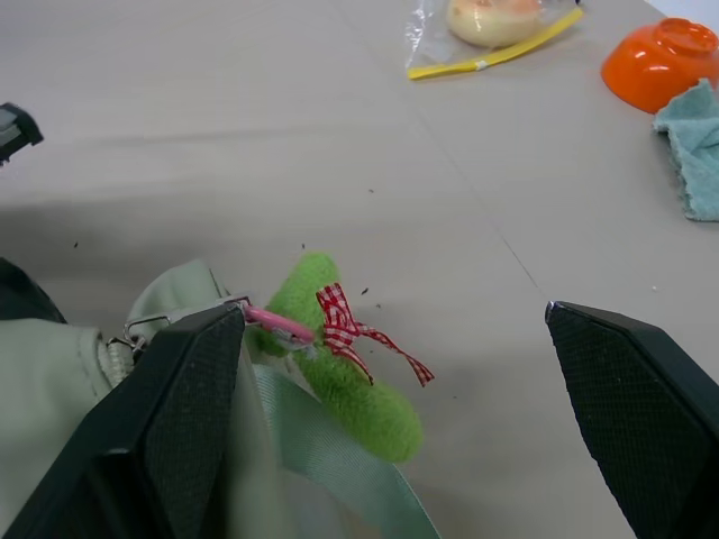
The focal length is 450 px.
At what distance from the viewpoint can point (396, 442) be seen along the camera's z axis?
0.121 meters

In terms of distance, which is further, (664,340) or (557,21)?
(557,21)

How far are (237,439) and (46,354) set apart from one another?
4.7 cm

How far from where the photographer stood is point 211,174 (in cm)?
33.3

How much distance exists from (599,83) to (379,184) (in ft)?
0.912

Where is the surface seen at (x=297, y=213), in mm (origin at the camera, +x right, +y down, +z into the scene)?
(-41, -39, 321)

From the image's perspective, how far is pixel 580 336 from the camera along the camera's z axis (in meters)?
0.089

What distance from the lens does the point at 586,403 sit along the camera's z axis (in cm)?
8.6

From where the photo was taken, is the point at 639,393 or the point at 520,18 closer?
the point at 639,393

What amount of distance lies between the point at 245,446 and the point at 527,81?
1.480 ft

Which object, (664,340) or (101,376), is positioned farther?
(101,376)

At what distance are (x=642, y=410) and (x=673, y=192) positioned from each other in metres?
0.384

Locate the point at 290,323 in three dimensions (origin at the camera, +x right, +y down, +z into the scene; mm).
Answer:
(-16, 14, 113)

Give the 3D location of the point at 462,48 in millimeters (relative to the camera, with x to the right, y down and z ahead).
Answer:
(108, -219, 441)

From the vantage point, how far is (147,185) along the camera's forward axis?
31.9cm

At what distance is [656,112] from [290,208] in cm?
36.7

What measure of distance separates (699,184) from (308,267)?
1.208 ft

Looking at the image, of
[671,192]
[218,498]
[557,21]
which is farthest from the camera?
[557,21]

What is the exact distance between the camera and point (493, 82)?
42.8 cm

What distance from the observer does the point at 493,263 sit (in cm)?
31.6

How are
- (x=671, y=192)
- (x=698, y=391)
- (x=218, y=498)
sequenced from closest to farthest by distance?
1. (x=698, y=391)
2. (x=218, y=498)
3. (x=671, y=192)

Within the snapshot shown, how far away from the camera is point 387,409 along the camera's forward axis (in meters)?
0.123

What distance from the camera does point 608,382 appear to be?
0.260 ft
